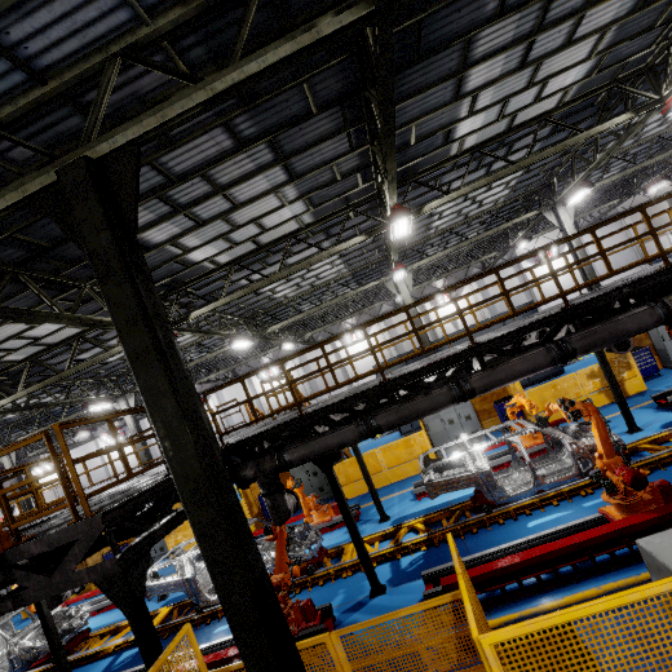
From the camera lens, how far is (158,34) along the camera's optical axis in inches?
191

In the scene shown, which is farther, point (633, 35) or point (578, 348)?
point (633, 35)

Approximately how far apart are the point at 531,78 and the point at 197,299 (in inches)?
457

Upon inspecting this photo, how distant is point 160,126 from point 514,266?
108 ft

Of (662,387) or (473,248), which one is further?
(473,248)

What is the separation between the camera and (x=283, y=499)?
28.5 ft

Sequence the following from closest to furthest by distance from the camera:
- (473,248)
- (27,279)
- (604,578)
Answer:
(604,578) → (27,279) → (473,248)

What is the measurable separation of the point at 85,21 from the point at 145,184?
3.16 metres

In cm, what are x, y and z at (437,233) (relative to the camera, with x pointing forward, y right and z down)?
(1922, 467, -468)

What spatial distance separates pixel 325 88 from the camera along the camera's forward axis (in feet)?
23.2

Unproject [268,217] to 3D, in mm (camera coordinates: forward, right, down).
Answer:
(10895, -1758, -3039)

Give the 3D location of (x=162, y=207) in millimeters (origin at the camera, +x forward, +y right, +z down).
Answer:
(8505, -3505, -2572)

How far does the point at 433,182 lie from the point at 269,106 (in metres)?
7.60

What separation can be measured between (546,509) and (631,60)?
11237 mm

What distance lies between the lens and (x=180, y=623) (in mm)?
10737

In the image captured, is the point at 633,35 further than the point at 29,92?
Yes

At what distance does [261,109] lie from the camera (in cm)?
695

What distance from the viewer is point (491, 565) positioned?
23.0 ft

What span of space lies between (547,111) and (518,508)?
10.4 meters

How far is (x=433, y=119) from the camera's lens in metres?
9.48

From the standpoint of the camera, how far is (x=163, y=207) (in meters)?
8.52

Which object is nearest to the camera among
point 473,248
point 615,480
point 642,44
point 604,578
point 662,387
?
point 604,578

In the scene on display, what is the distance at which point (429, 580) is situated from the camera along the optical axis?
7.94 metres
